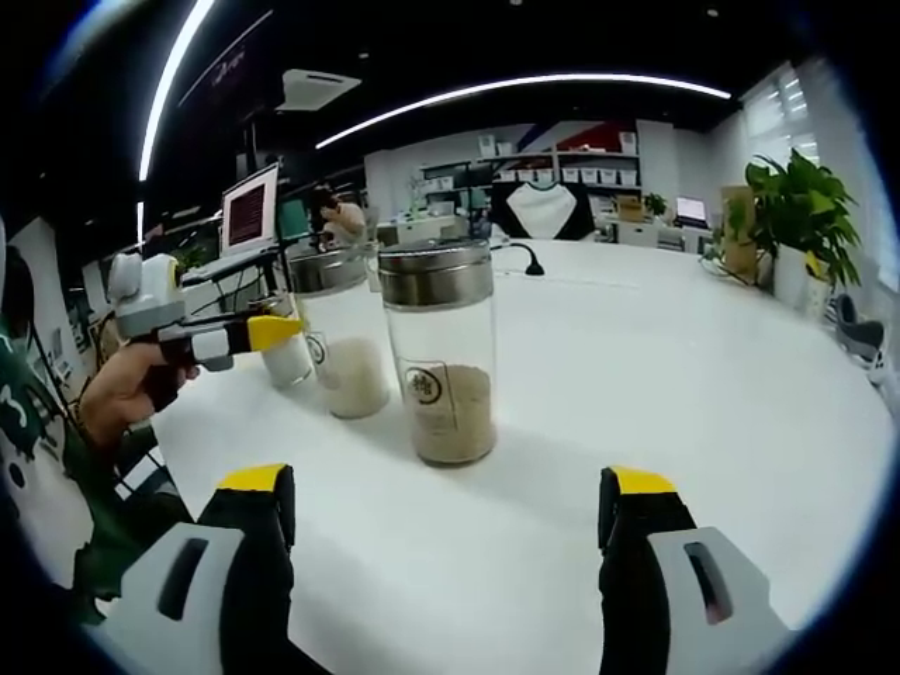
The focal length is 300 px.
Working rightmost-first in the camera view, which should be grasped before the other, the laptop located at (248, 204) or the seasoning bottle located at (436, 281)?
the seasoning bottle
Switching sharp focus from the laptop located at (248, 204) to the seasoning bottle located at (436, 281), should the focus distance move farther or nearer?
nearer
In standard pixel coordinates, does the laptop located at (248, 204) have a smaller x-coordinate than the seasoning bottle located at (436, 281)?
yes
